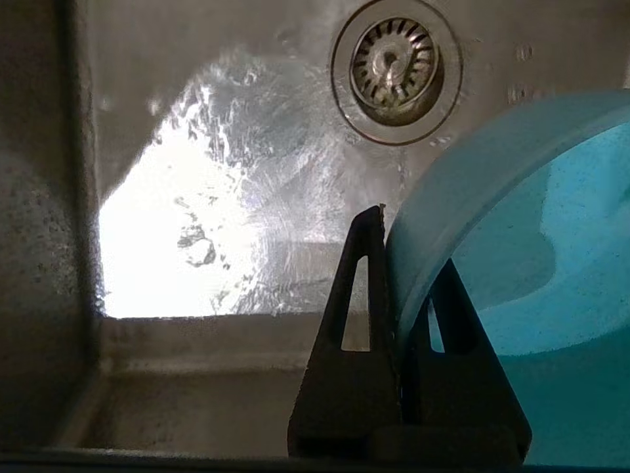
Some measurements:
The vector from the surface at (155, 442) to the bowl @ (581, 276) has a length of 29.7 cm.
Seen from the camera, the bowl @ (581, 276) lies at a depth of 15.2 cm.
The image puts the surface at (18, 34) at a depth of 23.0 cm.
